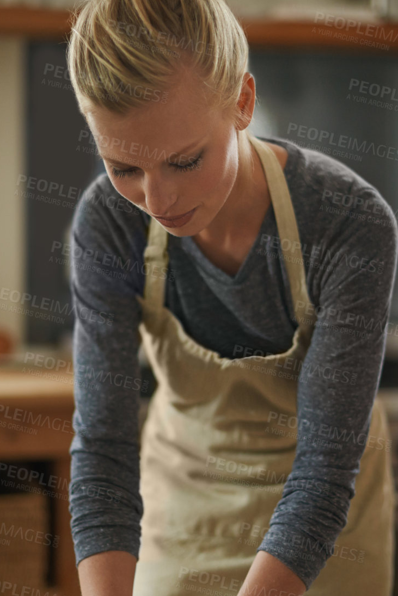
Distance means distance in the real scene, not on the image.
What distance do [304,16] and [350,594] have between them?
5.94 feet

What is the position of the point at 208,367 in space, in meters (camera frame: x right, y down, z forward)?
(0.01, 0.10, 1.29)

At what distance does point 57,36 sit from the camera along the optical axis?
2597mm

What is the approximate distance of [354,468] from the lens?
3.49 feet

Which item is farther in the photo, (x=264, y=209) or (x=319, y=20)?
(x=319, y=20)

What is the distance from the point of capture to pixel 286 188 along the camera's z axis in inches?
45.9

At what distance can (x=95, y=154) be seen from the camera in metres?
2.69

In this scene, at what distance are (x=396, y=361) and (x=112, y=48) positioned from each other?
2.03 m

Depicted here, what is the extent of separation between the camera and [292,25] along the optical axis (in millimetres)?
2498

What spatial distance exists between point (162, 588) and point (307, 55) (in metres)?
1.94

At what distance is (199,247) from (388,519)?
0.52 metres

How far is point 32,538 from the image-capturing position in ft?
7.04

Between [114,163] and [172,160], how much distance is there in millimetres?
67

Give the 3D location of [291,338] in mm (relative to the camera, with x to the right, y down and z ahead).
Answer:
(132, 58, 1247)

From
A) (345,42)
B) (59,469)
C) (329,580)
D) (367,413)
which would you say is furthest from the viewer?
(345,42)

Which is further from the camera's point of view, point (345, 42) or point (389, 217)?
point (345, 42)

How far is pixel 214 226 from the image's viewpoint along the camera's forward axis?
4.01 ft

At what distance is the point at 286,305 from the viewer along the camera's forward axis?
1215 millimetres

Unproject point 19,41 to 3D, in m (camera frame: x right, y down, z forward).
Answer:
(-0.54, -0.78, 2.65)

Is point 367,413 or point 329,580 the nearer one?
point 367,413

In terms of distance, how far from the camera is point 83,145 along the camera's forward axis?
267 cm

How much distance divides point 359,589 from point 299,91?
1847 mm

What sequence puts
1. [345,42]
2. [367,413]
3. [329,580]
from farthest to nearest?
[345,42] → [329,580] → [367,413]
